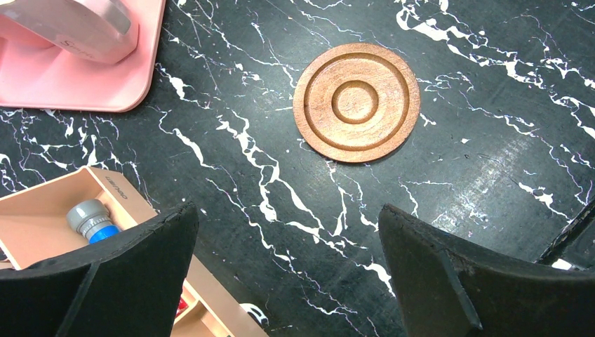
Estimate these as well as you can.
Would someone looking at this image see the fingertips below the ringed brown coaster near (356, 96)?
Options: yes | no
yes
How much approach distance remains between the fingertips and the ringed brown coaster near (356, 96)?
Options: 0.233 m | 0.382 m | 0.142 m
0.142 m
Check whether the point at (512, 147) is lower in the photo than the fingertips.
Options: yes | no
no
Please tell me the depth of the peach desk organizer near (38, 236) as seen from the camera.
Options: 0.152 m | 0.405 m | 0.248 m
0.248 m
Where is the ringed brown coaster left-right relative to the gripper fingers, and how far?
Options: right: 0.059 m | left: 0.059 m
right: 0.059 m
